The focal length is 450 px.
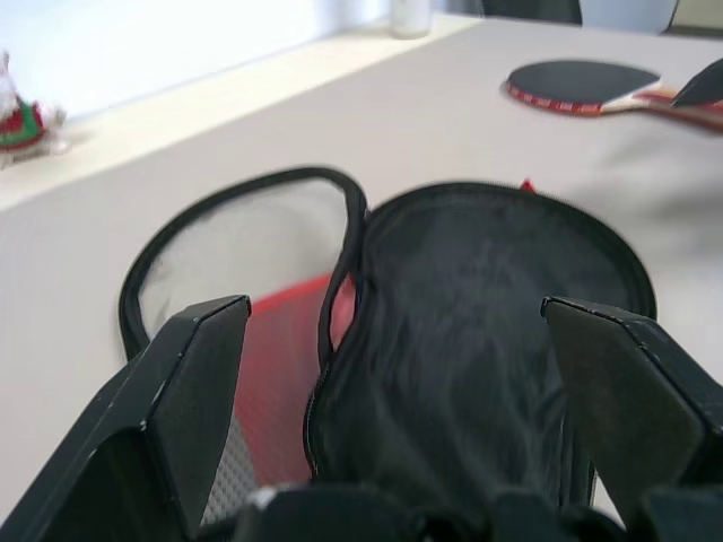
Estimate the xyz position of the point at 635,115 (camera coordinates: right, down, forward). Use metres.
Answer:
(0.267, -0.155, 0.421)

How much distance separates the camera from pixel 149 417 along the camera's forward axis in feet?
0.193

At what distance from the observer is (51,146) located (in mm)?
487

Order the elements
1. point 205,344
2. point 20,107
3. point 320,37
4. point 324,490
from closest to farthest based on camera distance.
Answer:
point 324,490 < point 205,344 < point 20,107 < point 320,37

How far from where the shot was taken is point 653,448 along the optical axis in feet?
0.216

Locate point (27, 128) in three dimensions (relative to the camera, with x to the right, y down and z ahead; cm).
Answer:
(-34.9, -15.6, 46.2)

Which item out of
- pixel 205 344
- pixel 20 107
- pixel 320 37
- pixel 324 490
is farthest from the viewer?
pixel 320 37

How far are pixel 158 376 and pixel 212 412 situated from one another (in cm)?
1.6

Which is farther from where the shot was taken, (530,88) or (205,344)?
(530,88)

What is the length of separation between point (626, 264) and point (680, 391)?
0.208 meters

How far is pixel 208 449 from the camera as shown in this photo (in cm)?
7.5

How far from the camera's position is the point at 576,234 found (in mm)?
261

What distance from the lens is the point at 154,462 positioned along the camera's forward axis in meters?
0.060

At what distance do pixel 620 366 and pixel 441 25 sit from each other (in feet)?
2.685

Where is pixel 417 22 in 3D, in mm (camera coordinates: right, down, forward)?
(99, -430, 742)

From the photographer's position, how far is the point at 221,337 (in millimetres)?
84

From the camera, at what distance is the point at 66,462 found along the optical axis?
5.5cm

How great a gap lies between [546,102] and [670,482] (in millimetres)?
472

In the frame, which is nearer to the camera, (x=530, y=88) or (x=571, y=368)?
(x=571, y=368)

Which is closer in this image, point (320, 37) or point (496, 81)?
point (496, 81)

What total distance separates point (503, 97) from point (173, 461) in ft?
1.691

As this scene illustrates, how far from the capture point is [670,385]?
0.210ft
